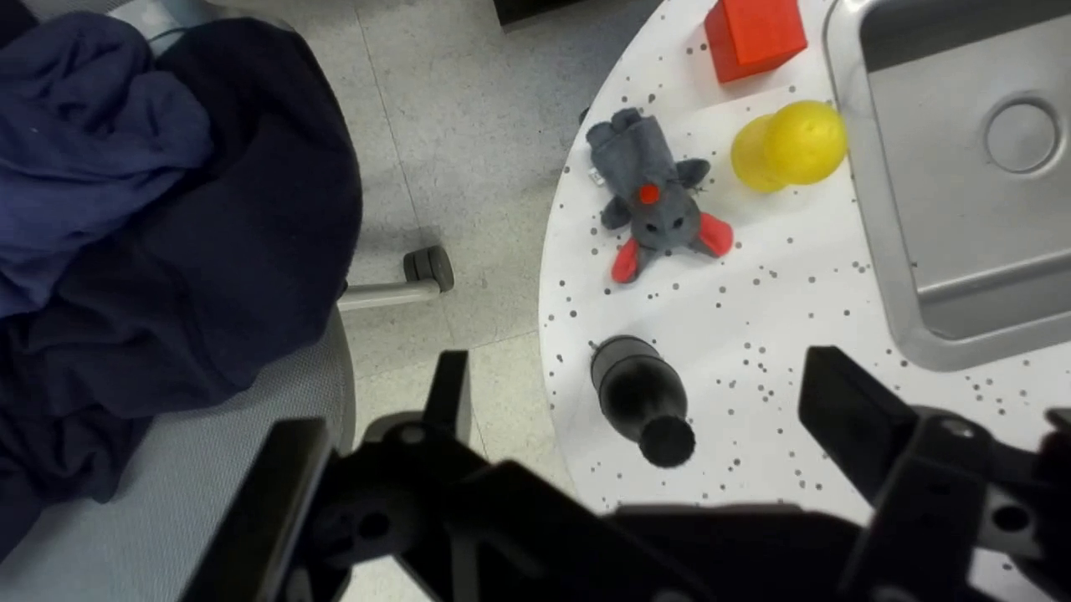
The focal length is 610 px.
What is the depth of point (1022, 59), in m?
0.33
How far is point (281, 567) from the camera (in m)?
0.08
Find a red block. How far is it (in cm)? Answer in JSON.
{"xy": [756, 36], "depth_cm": 24.2}
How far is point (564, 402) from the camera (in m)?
0.29
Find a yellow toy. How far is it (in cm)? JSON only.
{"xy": [790, 147], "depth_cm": 23.0}
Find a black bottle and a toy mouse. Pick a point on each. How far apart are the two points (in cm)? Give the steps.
Black bottle: at (633, 377), depth ≈ 21.9 cm
Toy mouse: at (648, 181), depth ≈ 25.3 cm
Offset in the image plane ≈ 7.8 cm
Depth offset = 25.3 - 21.9 = 3.4 cm
Distance = √(offset in the image plane² + depth offset²) = √(7.8² + 3.4²) = 8.5 cm
